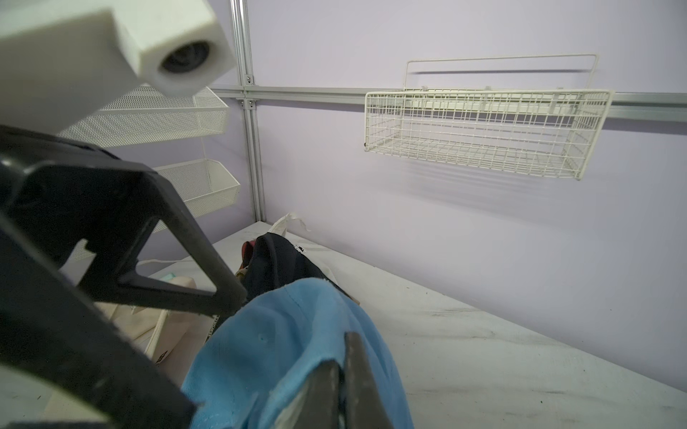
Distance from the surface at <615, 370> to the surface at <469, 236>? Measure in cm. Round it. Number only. 29
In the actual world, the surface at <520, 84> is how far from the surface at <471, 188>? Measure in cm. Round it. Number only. 17
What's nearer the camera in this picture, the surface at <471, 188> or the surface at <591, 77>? surface at <591, 77>
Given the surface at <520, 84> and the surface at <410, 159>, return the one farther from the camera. surface at <410, 159>
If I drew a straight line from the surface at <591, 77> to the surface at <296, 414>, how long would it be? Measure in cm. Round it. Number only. 50
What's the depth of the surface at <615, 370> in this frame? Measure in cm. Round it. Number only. 40
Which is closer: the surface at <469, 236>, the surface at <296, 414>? surface at <296, 414>
